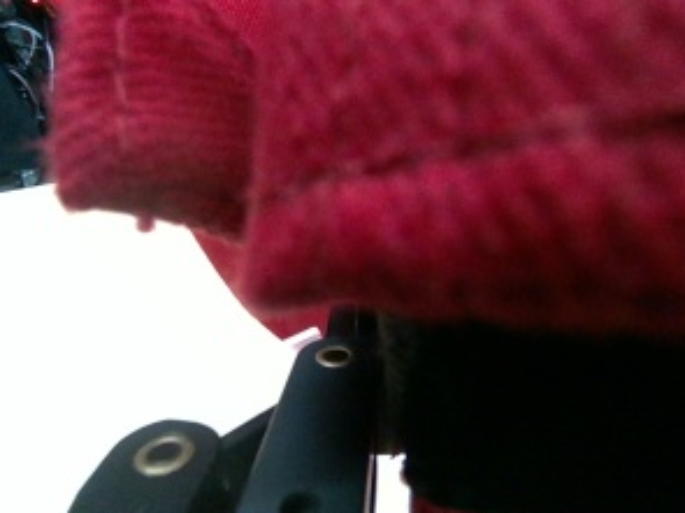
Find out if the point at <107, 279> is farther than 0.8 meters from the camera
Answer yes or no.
No.
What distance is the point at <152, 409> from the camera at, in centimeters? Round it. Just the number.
28
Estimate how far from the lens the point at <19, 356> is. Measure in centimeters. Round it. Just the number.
28
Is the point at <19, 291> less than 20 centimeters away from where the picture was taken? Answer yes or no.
No.
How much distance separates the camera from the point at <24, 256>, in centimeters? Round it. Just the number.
34
